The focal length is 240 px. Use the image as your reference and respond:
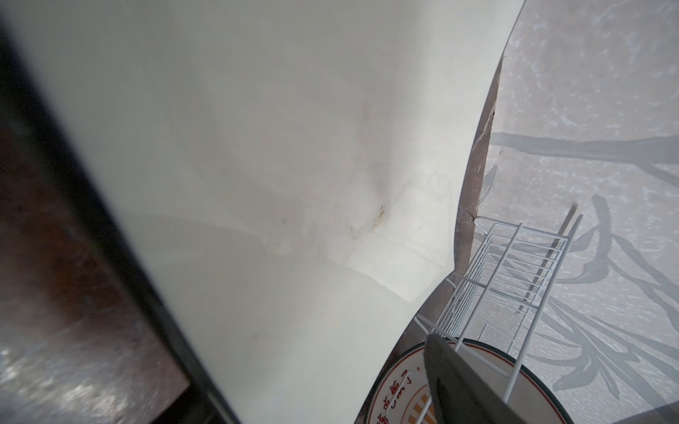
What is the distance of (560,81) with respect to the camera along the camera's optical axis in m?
0.27

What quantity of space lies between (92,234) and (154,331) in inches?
1.64

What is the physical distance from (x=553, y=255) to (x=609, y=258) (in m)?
0.06

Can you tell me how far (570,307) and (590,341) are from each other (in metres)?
0.09

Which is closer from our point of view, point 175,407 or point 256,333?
point 175,407

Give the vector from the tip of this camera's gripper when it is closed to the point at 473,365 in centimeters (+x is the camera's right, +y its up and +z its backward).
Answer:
(15.1, -10.9, -17.0)

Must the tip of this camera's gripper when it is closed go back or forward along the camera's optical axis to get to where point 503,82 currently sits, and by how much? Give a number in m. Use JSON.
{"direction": "forward", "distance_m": 0.205}

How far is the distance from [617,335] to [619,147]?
0.35 metres

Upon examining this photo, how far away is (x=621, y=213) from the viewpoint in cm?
30.3

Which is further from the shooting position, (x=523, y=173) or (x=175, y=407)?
(x=523, y=173)

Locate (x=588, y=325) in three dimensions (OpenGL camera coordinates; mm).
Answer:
(463, -198, -440)

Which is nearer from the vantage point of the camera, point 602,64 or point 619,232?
point 602,64

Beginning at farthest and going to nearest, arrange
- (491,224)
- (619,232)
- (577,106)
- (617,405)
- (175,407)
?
(617,405)
(491,224)
(619,232)
(577,106)
(175,407)

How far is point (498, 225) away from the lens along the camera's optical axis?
432 mm

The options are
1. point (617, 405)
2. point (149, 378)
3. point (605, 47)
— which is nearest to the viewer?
point (149, 378)

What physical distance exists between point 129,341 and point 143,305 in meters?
0.01

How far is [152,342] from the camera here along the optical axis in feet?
0.29

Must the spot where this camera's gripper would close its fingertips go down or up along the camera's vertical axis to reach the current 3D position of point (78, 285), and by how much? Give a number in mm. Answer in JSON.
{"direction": "up", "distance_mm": 31}

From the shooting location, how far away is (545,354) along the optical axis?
57.3cm

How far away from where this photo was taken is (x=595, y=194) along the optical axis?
308 mm

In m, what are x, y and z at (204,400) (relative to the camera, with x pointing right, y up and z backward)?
(-0.036, -0.047, -0.063)

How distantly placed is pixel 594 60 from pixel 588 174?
129 mm

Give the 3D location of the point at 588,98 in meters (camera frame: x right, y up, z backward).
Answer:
(0.273, 0.115, -0.259)

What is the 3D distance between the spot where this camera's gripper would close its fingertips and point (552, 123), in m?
0.36

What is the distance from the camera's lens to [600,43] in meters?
0.23

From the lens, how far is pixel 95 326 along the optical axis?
0.246ft

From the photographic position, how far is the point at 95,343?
77 mm
